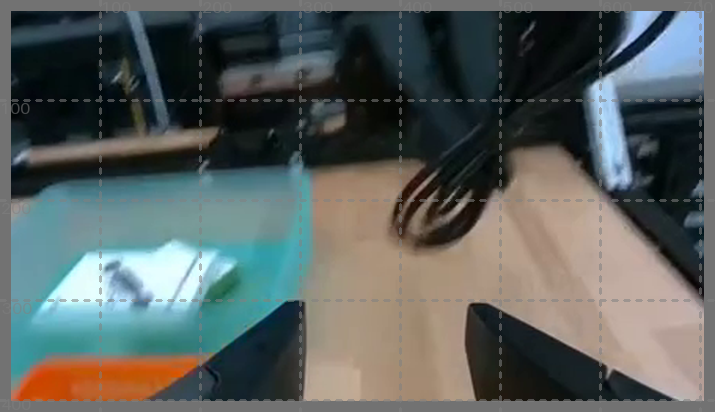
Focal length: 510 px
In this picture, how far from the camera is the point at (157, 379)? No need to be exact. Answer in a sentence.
I'd estimate 27 centimeters.
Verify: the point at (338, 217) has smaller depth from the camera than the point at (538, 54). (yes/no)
No.
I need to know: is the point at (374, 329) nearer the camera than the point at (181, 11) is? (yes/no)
Yes.
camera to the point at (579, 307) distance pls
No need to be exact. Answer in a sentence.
It's roughly 36 centimeters from the lens.
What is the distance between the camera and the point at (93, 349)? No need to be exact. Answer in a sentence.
Its depth is about 31 centimeters.
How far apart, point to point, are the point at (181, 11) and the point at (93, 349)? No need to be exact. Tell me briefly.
Roughly 71 centimeters in a straight line.
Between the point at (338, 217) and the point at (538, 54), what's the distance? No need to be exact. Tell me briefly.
~35 centimeters
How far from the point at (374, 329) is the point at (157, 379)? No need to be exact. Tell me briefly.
Roughly 15 centimeters in a straight line.
